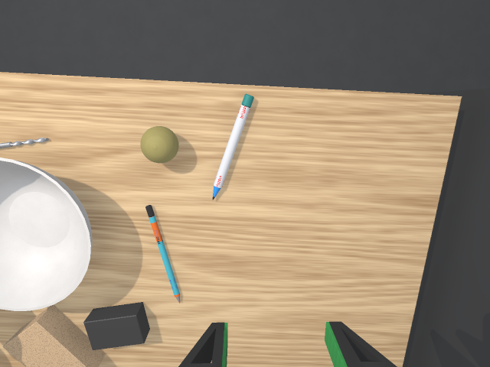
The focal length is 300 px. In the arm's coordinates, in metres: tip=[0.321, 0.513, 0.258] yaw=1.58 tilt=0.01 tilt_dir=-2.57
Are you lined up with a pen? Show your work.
Pen: at (233, 143)
Going straight down, the gripper lands at: (248, 156)
Gap right in the picture: about -0.018 m
Gap up in the picture: about 0.016 m
Picture right, in the arm's axes = (cos(yaw), sin(yaw)) = (cos(1.58), sin(1.58)) = (-0.009, 1.000)
Picture up, in the arm's axes = (-sin(yaw), cos(yaw)) = (-1.000, -0.009)
Move = gap right * picture right + gap up * picture up = -0.018 * (-0.009, 1.000) + 0.016 * (-1.000, -0.009) = (-0.016, -0.018) m
Goal = tip + move = (0.321, 0.513) + (-0.016, -0.018) = (0.305, 0.495) m
Distance to move = sqrt((-0.016)^2 + (-0.018)^2) = 0.024 m
Lined up (within 0.02 m)? 0.024 >= 0.02, so no
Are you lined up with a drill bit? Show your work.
Drill bit: at (21, 143)
Going straight down, the gripper lands at: (248, 156)
Gap right in the picture: about -0.255 m
Gap up in the picture: about 0.014 m
Picture right, in the arm's axes = (cos(yaw), sin(yaw)) = (cos(1.58), sin(1.58)) = (-0.009, 1.000)
Picture up, in the arm's axes = (-sin(yaw), cos(yaw)) = (-1.000, -0.009)
Move = gap right * picture right + gap up * picture up = -0.255 * (-0.009, 1.000) + 0.014 * (-1.000, -0.009) = (-0.012, -0.255) m
Goal = tip + move = (0.321, 0.513) + (-0.012, -0.255) = (0.309, 0.258) m
Distance to move = sqrt((-0.012)^2 + (-0.255)^2) = 0.255 m
Lined up (within 0.02 m)? 0.255 >= 0.02, so no
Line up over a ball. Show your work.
Ball: at (159, 144)
Going straight down, the gripper lands at: (248, 156)
Gap right in the picture: about -0.092 m
Gap up in the picture: about 0.018 m
Picture right, in the arm's axes = (cos(yaw), sin(yaw)) = (cos(1.58), sin(1.58)) = (-0.009, 1.000)
Picture up, in the arm's axes = (-sin(yaw), cos(yaw)) = (-1.000, -0.009)
Move = gap right * picture right + gap up * picture up = -0.092 * (-0.009, 1.000) + 0.018 * (-1.000, -0.009) = (-0.017, -0.092) m
Goal = tip + move = (0.321, 0.513) + (-0.017, -0.092) = (0.304, 0.421) m
Distance to move = sqrt((-0.017)^2 + (-0.092)^2) = 0.094 m
Lined up already (within 0.02 m)? 0.094 >= 0.02, so no
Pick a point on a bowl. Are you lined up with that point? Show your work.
Bowl: at (39, 238)
Going straight down, the gripper lands at: (248, 156)
Gap right in the picture: about -0.254 m
Gap up in the picture: about -0.101 m
Picture right, in the arm's axes = (cos(yaw), sin(yaw)) = (cos(1.58), sin(1.58)) = (-0.009, 1.000)
Picture up, in the arm's axes = (-sin(yaw), cos(yaw)) = (-1.000, -0.009)
Move = gap right * picture right + gap up * picture up = -0.254 * (-0.009, 1.000) + (-0.101) * (-1.000, -0.009) = (0.103, -0.253) m
Goal = tip + move = (0.321, 0.513) + (0.103, -0.253) = (0.424, 0.260) m
Distance to move = sqrt(0.103^2 + (-0.253)^2) = 0.273 m
Lined up (within 0.02 m)? 0.273 >= 0.02, so no
